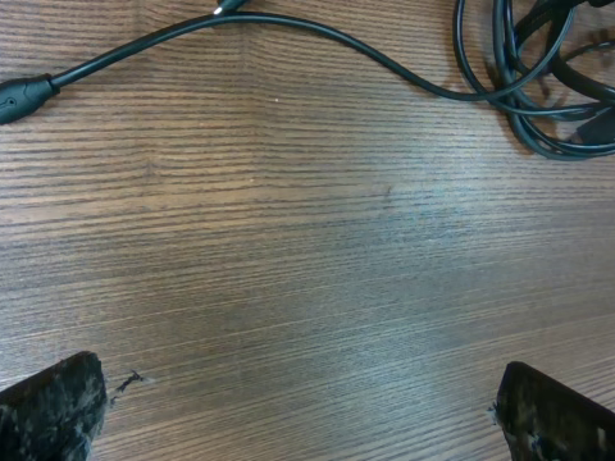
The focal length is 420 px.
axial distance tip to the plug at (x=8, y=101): 2in
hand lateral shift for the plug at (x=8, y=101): 3in to the left
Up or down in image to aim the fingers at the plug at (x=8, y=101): up
